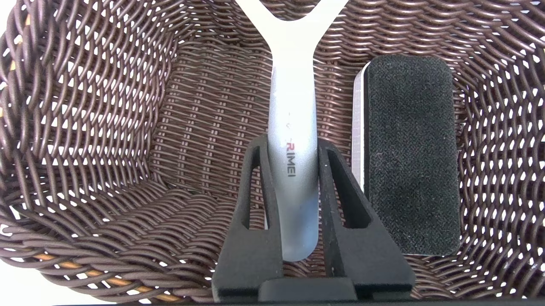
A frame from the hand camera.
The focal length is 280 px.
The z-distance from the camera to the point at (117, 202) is 17.5 cm.
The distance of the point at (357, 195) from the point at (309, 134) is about 4.5 cm.
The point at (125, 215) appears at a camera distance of 16.8 cm.
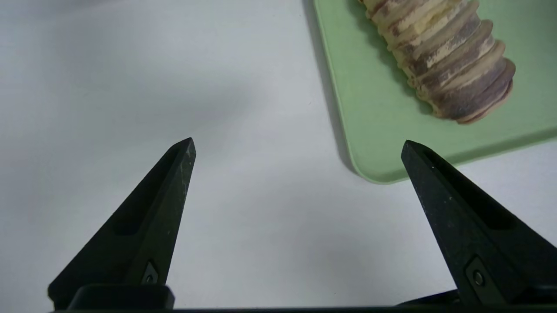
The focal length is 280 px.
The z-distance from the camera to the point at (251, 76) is 25.1 cm.
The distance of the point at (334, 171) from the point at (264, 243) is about 10.0 cm.
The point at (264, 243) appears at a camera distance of 28.2 cm.
